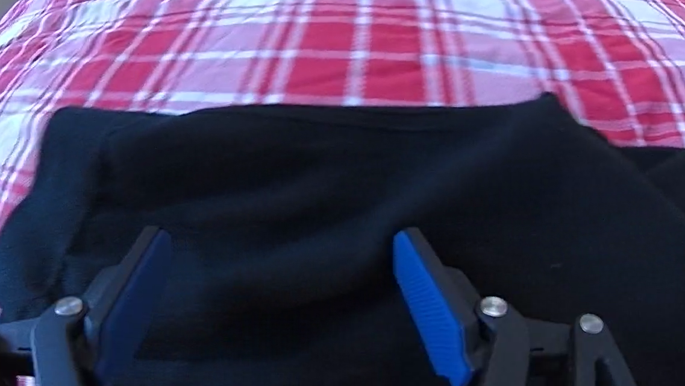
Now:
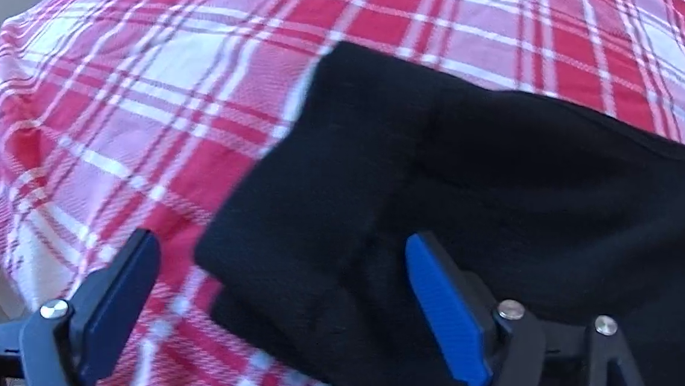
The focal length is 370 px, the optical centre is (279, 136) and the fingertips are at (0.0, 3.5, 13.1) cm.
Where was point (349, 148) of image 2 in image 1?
[55, 194]
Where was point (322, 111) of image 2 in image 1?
[44, 168]
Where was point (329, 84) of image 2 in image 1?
[46, 146]
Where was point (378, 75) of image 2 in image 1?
[73, 131]
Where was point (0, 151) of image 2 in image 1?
out of view
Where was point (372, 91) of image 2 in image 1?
[69, 145]
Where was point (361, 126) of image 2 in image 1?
[62, 175]
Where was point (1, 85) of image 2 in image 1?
out of view
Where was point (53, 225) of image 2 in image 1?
out of view
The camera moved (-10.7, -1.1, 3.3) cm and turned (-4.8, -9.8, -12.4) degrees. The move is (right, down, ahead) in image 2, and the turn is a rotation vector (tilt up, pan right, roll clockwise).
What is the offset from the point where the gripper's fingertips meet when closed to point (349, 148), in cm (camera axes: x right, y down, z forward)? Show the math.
Same point in image 1: (55, 194)
Lens distortion: too large to triangulate
Depth ≈ 13.6 cm
Right of the camera = (x − centre x) × depth ÷ focal length = (349 − 279) × 13.6 ÷ 370 = 2.6 cm
Down from the camera = (y − centre y) × depth ÷ focal length = (148 − 136) × 13.6 ÷ 370 = 0.4 cm
From the fingertips = (right, down, depth) − fingertips = (2.6, 0.4, 13.6) − (0.0, 3.5, 13.1) = (2.6, -3.1, 0.5) cm
Between the fingers? no
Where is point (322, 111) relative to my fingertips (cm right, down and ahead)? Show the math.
Same point in image 1: (44, 168)
Lens distortion: too large to triangulate
Depth ≈ 14.6 cm
Right of the camera = (x − centre x) × depth ÷ focal length = (322 − 279) × 14.6 ÷ 370 = 1.7 cm
Down from the camera = (y − centre y) × depth ÷ focal length = (111 − 136) × 14.6 ÷ 370 = -1.0 cm
From the fingertips = (right, down, depth) − fingertips = (1.7, -1.0, 14.6) − (0.0, 3.5, 13.1) = (1.7, -4.5, 1.5) cm
Between the fingers? no
